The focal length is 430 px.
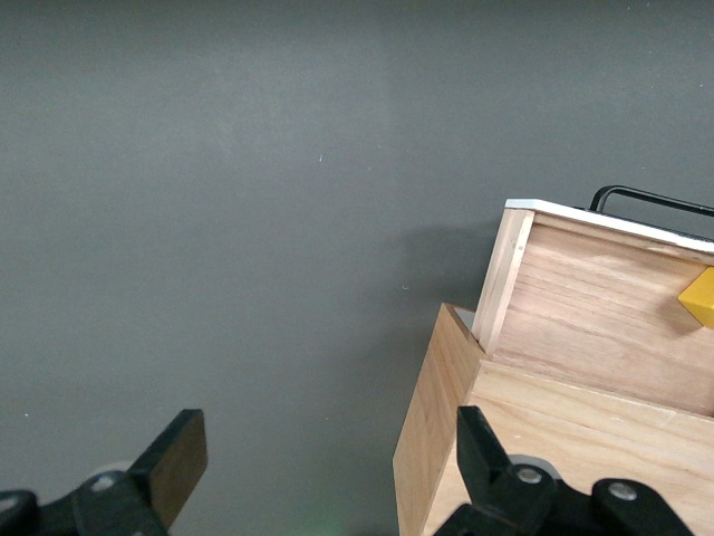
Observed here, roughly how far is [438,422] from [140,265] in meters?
0.444

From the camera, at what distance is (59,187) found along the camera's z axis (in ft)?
1.878

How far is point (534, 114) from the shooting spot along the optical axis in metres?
0.545

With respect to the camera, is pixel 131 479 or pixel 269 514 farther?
pixel 269 514

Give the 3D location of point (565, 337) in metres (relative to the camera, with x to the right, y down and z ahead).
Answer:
(0.220, 0.070, 0.464)

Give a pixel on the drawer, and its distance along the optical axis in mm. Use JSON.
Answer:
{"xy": [591, 324], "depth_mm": 461}

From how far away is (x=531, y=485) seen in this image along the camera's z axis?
101 millimetres

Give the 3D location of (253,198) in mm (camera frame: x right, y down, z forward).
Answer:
(-141, -99, 572)

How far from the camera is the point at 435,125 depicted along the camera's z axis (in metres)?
0.549

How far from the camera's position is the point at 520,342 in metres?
0.465

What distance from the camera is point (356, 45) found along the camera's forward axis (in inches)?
20.87

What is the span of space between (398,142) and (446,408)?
328 mm

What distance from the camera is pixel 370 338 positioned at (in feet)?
2.008

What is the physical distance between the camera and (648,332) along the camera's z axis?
46.1cm

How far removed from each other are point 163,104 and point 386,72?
0.286 meters

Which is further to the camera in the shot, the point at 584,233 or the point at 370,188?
the point at 370,188

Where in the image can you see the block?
[700,297]

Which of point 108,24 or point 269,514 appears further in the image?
point 269,514

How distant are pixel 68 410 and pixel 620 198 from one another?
0.843m
